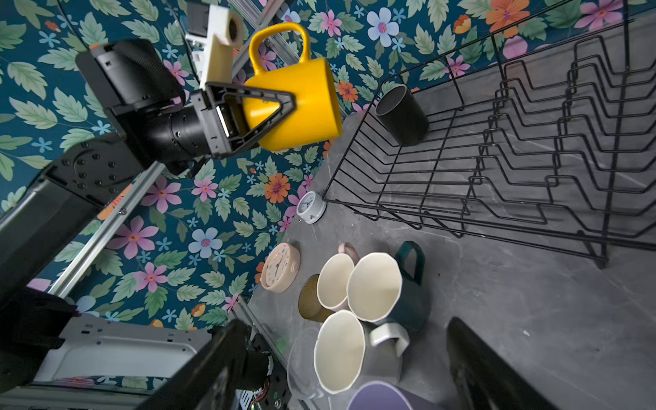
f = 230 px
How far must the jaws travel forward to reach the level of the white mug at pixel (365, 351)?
Roughly 9.8cm
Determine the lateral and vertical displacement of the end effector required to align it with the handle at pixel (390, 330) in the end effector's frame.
Right: 5.7cm / down: 16.0cm
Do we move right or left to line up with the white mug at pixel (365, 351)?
Right
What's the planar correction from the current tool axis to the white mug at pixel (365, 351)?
Right: 2.8cm / down: 17.6cm
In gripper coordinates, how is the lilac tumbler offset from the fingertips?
Right: 3.5cm / down: 18.2cm / forward: 5.9cm
